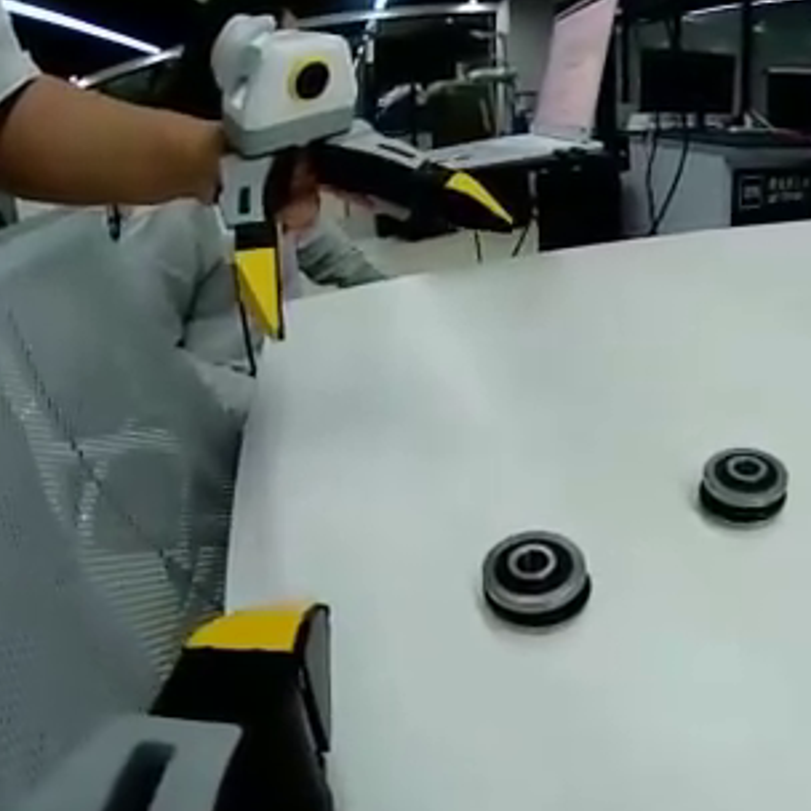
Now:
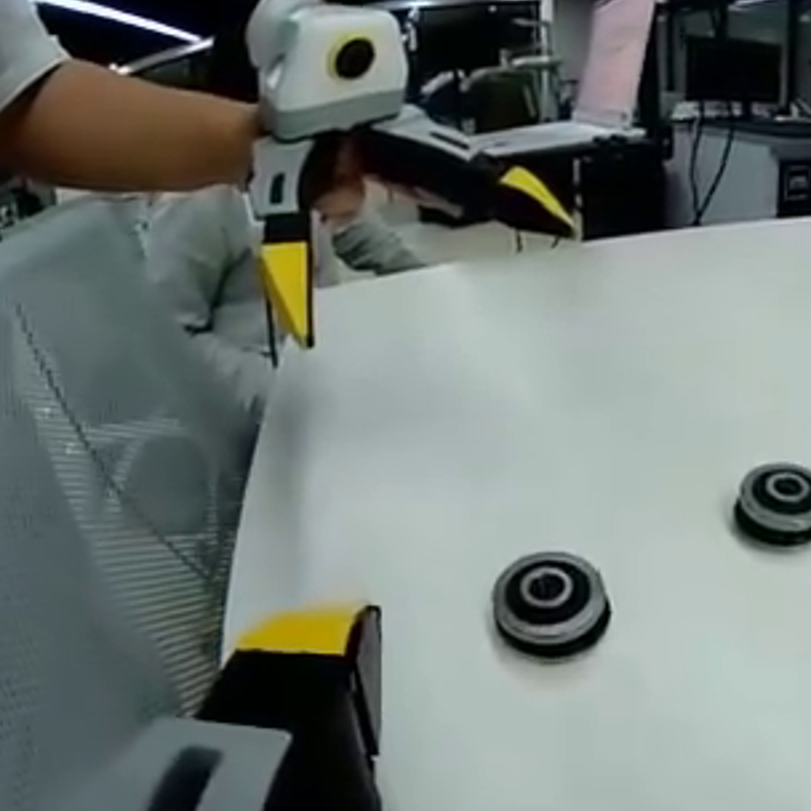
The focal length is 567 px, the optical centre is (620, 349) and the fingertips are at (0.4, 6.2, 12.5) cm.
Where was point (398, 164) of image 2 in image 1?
[350, 175]
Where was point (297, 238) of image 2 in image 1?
[266, 244]
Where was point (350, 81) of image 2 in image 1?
[308, 101]
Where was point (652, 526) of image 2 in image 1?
[623, 508]
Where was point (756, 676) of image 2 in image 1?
[727, 638]
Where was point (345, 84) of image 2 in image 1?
[303, 103]
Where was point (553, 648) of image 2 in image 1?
[539, 616]
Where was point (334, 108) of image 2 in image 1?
[293, 125]
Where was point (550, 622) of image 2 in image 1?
[536, 593]
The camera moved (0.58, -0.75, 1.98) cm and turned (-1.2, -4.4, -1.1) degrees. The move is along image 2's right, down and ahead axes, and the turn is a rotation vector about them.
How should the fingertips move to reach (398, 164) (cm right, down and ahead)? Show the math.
Same point in image 1: (350, 175)
Lens distortion: too large to triangulate
Depth by eye ≈ 27.5 cm
Right of the camera ≈ -11.8 cm
Down from the camera ≈ -9.9 cm
Offset = (right, down, depth) - fingertips = (-11.8, -9.9, 27.5) - (0.4, 6.2, 12.5) = (-12.2, -16.1, 15.0) cm
Would closing now pinch that exact spot? no
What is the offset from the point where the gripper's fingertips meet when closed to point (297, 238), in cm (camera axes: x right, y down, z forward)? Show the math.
Same point in image 1: (266, 244)
Lens distortion: too large to triangulate
Depth by eye ≈ 23.6 cm
Right of the camera ≈ -15.4 cm
Down from the camera ≈ -5.3 cm
Offset = (right, down, depth) - fingertips = (-15.4, -5.3, 23.6) - (0.4, 6.2, 12.5) = (-15.8, -11.5, 11.1) cm
Would closing now pinch that exact spot? no
